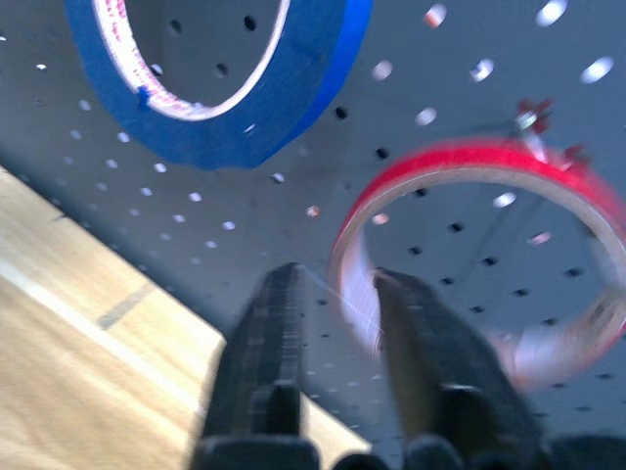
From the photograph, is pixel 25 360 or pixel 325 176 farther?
pixel 25 360

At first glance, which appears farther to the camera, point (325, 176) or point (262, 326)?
point (325, 176)

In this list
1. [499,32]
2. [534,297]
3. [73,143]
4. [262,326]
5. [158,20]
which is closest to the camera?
[262,326]

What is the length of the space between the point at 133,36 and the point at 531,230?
0.19m

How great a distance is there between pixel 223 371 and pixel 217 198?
0.15 meters

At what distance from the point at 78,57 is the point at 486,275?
21.3cm

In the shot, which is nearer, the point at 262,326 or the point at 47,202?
the point at 262,326

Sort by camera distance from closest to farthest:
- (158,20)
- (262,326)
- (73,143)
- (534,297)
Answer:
1. (262,326)
2. (158,20)
3. (534,297)
4. (73,143)

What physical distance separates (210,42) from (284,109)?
0.181 ft

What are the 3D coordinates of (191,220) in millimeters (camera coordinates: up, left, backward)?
(8, 70, -229)

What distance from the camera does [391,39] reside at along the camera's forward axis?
134mm

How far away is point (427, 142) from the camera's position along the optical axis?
0.504ft

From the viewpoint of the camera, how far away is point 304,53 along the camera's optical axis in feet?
0.36

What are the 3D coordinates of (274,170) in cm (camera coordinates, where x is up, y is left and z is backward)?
(3.0, 1.7, -18.3)

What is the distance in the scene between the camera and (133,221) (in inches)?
9.74

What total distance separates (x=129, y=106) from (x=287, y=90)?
8.7 cm

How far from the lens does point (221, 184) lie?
19.9 cm

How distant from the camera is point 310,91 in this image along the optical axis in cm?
11.6

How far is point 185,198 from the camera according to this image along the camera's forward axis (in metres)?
0.22

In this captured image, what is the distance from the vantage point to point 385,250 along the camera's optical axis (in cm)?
18.9

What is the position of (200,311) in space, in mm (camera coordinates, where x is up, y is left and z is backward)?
(-57, 81, -284)

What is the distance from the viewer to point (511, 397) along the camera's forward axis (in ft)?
0.20
